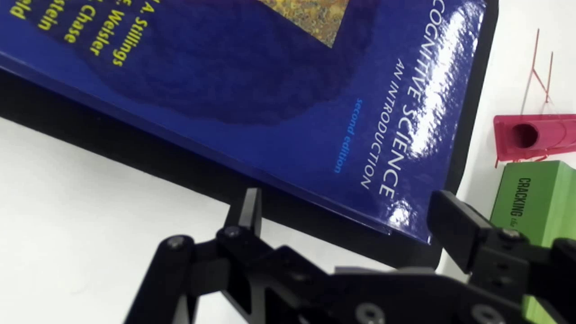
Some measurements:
Where along the depth axis is the green book at (x=520, y=203), counting from the camera, in mm?
~267mm
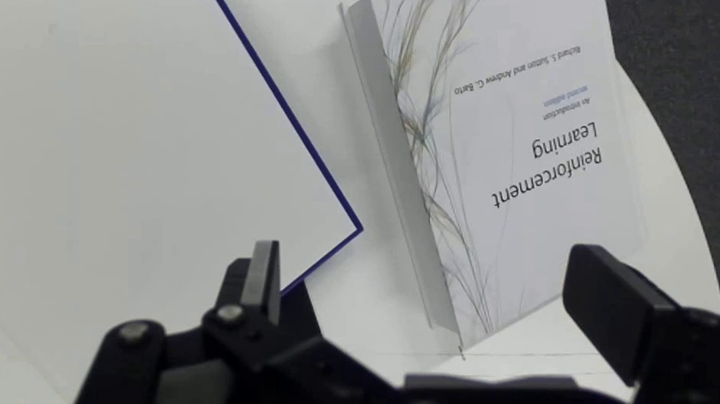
Where along the depth axis is the open blue book at (x=63, y=95), counting from the camera, in mm?
~254mm
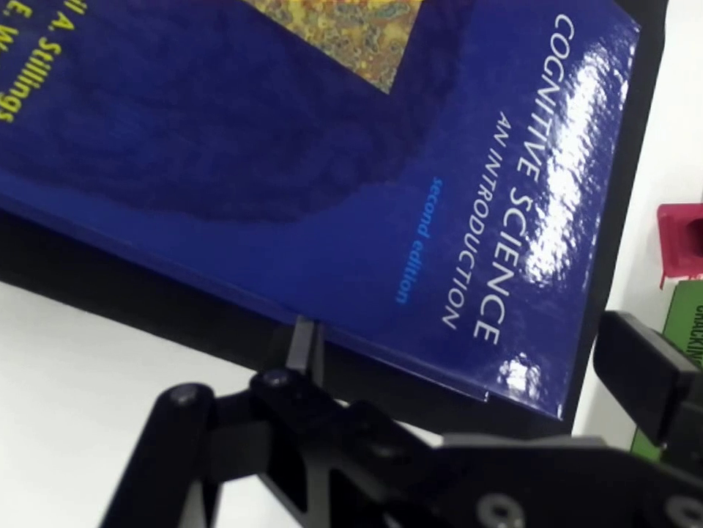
Where along the depth axis is the point at (x=570, y=509), counting from the camera, in mm?
~74mm
